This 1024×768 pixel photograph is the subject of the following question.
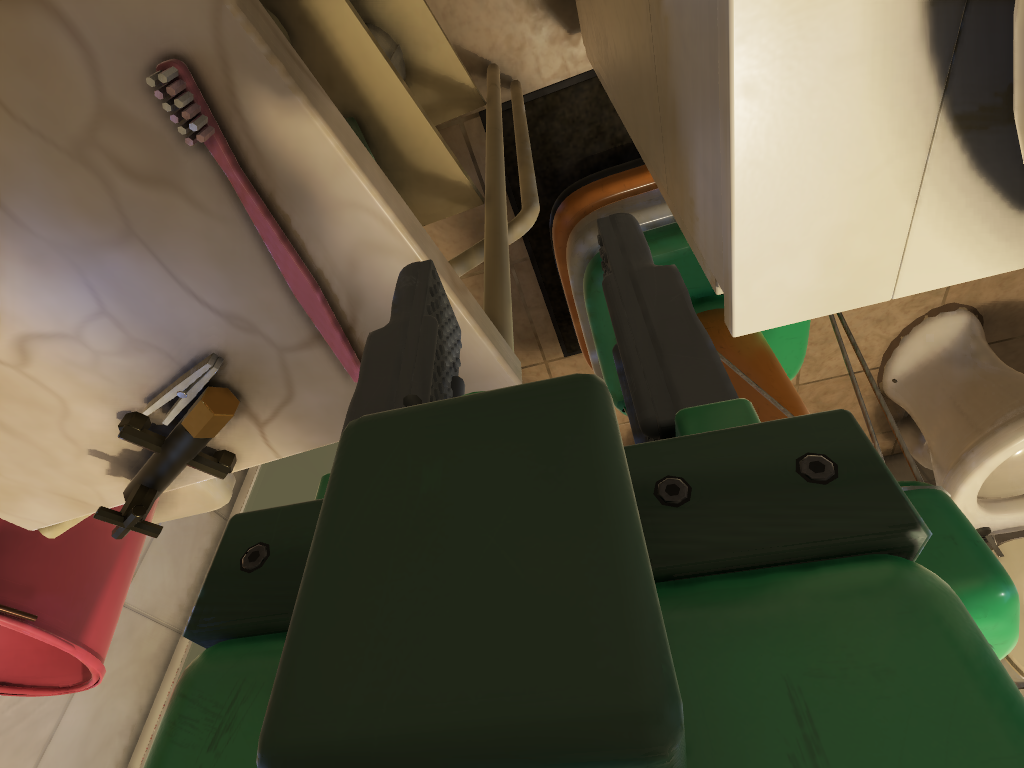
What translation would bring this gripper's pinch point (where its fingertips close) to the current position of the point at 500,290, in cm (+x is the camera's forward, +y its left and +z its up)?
(24.5, 1.2, 4.1)

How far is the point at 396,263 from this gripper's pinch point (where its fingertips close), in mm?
140

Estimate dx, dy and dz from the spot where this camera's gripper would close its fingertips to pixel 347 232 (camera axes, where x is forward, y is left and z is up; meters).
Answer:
(0.107, 0.086, 0.045)

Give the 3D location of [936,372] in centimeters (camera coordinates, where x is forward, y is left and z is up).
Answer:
(128.6, -105.1, 2.8)

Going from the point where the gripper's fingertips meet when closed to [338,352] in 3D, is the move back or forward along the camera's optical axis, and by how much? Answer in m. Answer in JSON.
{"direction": "forward", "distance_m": 0.153}

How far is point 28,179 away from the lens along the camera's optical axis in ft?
0.784

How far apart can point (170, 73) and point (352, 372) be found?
16.7 centimetres

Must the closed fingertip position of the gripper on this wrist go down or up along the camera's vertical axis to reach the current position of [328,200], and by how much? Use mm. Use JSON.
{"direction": "up", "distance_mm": 57}

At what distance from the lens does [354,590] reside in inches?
1.75

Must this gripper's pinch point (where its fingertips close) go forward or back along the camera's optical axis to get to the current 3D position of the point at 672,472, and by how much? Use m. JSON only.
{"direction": "back", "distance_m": 0.085}

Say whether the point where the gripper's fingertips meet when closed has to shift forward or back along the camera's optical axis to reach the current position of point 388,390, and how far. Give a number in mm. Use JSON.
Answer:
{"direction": "back", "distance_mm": 44}

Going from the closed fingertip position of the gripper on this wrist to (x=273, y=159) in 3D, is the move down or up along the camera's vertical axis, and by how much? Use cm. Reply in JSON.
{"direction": "up", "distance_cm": 7.1}

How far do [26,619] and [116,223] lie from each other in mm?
510

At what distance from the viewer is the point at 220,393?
32.8 cm

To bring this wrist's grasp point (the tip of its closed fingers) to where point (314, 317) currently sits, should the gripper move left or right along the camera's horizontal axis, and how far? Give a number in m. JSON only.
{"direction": "left", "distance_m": 0.114}

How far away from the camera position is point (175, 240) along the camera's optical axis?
26.2cm

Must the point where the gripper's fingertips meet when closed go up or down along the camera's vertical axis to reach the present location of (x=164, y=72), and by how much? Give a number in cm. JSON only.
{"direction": "up", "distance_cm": 8.7}

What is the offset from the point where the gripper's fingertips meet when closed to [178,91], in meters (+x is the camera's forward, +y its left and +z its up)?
(0.048, 0.134, 0.083)

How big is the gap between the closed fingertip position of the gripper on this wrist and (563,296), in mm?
1091
